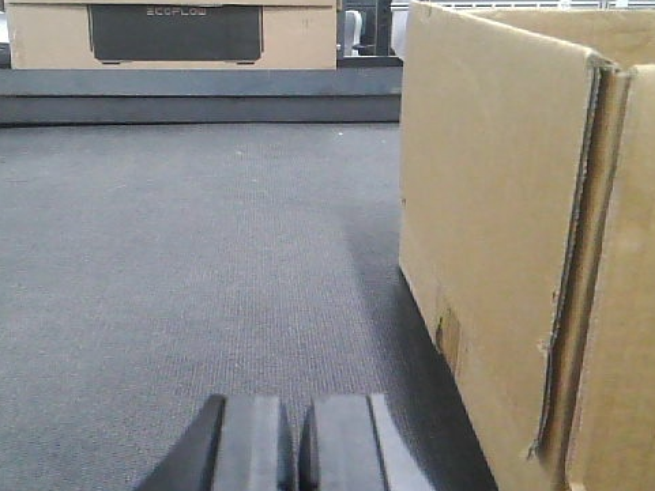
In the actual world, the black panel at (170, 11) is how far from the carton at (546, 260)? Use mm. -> About 860 millimeters
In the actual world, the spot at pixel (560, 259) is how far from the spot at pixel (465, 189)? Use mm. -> About 112 millimeters
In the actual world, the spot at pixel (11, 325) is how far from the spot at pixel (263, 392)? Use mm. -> About 187 millimeters
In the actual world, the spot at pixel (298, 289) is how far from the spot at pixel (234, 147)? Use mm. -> About 420 millimeters
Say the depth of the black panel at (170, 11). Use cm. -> About 96.2 centimeters
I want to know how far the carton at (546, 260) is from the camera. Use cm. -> About 23.2 centimeters
